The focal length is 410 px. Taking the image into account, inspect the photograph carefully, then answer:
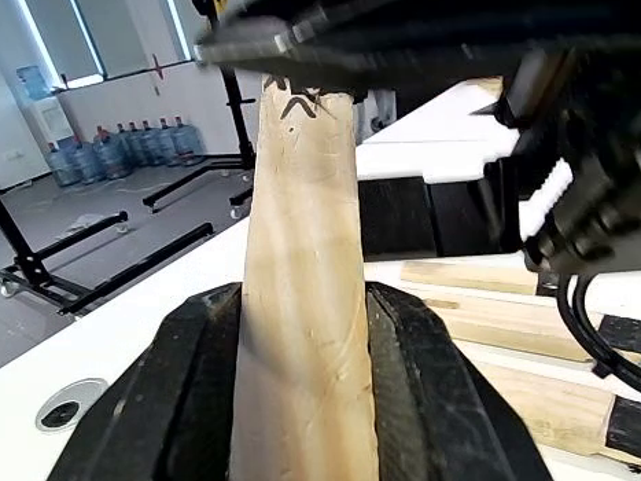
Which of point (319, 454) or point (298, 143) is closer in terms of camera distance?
point (319, 454)

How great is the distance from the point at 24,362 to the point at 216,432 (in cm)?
47.6

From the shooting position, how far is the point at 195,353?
2.64 inches

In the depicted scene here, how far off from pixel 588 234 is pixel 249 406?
0.080 meters

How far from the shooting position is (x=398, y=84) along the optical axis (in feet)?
0.248

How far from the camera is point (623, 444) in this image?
8.72 inches

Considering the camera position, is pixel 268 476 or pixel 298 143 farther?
pixel 298 143

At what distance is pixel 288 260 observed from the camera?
96 millimetres

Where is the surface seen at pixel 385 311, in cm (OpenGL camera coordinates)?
(1.2, -1.4, -7.9)

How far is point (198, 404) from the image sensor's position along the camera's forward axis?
0.064 metres

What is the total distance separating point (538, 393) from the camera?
0.849 feet

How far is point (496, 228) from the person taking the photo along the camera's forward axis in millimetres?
135

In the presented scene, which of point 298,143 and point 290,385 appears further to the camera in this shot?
point 298,143

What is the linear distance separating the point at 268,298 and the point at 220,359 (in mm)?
19

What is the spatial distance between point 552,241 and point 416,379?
6.0 centimetres

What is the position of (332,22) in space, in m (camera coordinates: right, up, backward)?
(0.002, 0.037, -0.072)

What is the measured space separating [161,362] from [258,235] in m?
0.042

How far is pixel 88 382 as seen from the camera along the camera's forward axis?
0.382m

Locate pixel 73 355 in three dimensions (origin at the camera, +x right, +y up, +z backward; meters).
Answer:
(-0.257, -0.119, -0.425)

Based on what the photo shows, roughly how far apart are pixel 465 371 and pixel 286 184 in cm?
6.3

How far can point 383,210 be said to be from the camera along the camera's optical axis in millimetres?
140
